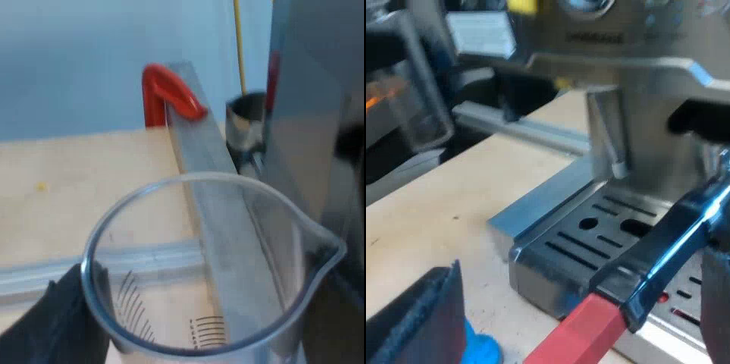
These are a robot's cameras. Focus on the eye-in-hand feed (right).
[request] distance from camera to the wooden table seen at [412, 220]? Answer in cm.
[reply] approx. 63.5 cm
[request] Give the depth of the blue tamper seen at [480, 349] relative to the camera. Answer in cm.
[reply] approx. 38.5 cm
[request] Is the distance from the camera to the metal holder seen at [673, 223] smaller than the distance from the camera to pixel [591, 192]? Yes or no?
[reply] yes
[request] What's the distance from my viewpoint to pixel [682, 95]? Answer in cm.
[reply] approx. 20.7 cm
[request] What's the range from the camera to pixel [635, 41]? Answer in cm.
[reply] approx. 21.3 cm
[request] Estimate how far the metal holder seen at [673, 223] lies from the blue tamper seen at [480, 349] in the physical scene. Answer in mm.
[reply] approx. 220 mm
